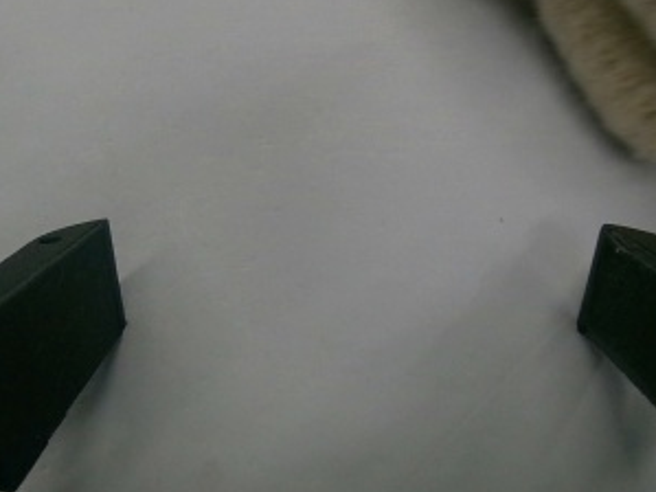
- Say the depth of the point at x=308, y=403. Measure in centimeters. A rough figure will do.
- 9cm.
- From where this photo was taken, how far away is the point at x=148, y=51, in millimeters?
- 126mm.
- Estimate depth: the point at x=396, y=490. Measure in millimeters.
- 84mm.
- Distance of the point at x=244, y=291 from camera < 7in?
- Yes.
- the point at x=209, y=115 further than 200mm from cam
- No.
